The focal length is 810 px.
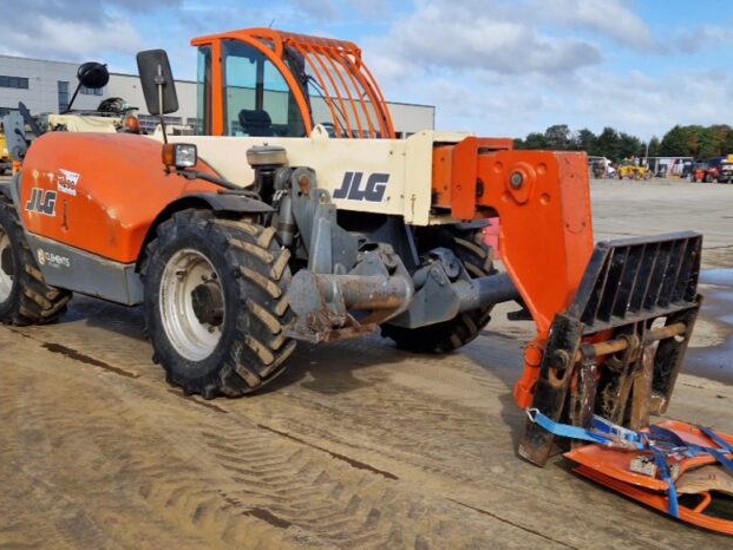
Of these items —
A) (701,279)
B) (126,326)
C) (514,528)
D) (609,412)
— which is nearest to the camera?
(514,528)

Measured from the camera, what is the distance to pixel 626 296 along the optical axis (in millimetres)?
4107

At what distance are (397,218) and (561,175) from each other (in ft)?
5.10

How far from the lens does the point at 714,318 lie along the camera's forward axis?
8.96m

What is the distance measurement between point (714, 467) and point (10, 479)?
11.2ft

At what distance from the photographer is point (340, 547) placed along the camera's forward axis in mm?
3399

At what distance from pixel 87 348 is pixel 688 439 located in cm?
465

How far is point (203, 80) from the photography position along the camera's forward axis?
20.0 ft

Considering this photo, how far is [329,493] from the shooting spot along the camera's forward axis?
12.7ft

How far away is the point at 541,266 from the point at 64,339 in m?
4.47

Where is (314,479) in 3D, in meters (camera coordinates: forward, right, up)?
(4.04, -0.26, -1.02)

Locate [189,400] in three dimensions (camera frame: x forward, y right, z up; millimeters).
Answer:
(5229, -1125, -801)

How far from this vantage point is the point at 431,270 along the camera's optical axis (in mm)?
5334

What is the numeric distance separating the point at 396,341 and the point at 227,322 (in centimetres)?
225

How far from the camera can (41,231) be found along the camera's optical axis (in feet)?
21.9

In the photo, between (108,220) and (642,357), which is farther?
(108,220)

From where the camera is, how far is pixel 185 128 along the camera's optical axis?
6.72 metres

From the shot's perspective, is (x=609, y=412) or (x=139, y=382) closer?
(x=609, y=412)

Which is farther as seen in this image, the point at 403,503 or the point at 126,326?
the point at 126,326

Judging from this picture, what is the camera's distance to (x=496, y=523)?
141 inches

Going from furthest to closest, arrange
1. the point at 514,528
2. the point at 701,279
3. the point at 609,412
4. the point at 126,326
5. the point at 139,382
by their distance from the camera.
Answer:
the point at 701,279 > the point at 126,326 > the point at 139,382 > the point at 609,412 > the point at 514,528

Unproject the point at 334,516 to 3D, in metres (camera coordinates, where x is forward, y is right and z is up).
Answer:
(3.66, -0.14, -1.08)

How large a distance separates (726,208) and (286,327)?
97.8 ft
